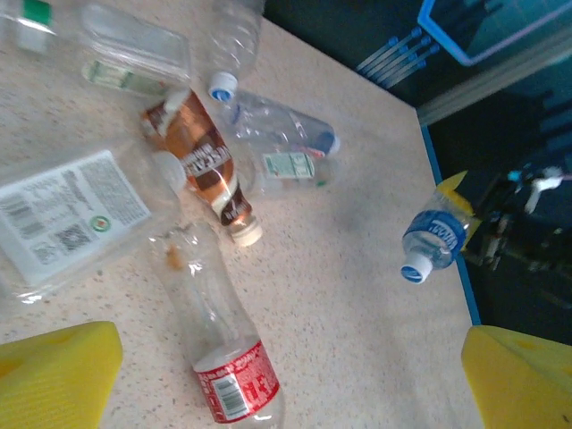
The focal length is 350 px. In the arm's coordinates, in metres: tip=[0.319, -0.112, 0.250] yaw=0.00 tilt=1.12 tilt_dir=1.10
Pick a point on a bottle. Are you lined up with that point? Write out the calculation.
Bottle: pixel (229, 361)
Spot straight below the gripper: (74, 365)
Offset right in the image ≈ 0.097 m
Offset up in the image ≈ 0.006 m
Image right, in the arm's axes = (cos(yaw), sin(yaw)) = (cos(0.00), sin(0.00)) = (1.000, 0.000)
Image up, in the arm's axes = (-sin(yaw), cos(yaw)) = (0.000, 1.000)
Move = offset right * image right + offset up * image up = 0.097 * (1.000, 0.000) + 0.006 * (0.000, 1.000) = (0.097, 0.006) m
New position = tip + move = (0.319, -0.112) + (0.097, 0.006) = (0.416, -0.106) m
Length of the move = sqrt(0.097^2 + 0.006^2) = 0.097 m
Lined up (within 0.02 m)? 0.097 >= 0.02, so no
